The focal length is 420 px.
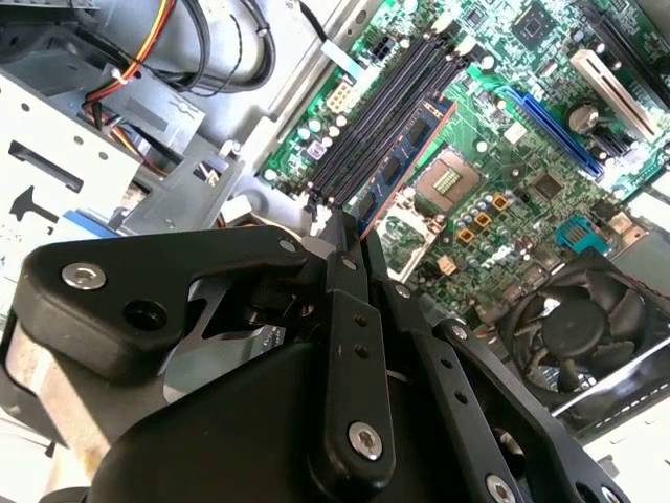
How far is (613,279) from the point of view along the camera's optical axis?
26.7 cm

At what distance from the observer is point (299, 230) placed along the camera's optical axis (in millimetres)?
353

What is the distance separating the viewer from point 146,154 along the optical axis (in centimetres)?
30.1

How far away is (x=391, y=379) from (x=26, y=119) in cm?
16.6

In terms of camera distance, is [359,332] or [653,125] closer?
[359,332]

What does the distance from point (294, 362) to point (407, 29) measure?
0.850ft

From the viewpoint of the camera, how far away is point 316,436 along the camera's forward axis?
6.3cm

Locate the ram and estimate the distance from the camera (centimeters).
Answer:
[403, 157], 14.6 centimeters

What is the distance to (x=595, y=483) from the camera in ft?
0.258

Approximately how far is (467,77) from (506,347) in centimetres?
19.8

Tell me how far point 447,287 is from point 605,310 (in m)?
0.132

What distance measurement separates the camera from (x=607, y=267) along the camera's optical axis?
0.275 metres

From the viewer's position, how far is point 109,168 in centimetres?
16.6

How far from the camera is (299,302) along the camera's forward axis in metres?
0.112

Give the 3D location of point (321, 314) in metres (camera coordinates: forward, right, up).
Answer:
(0.095, -0.003, -0.015)

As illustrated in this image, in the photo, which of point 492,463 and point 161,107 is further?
point 161,107

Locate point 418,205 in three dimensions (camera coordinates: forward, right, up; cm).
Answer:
(33.3, 6.8, 3.6)
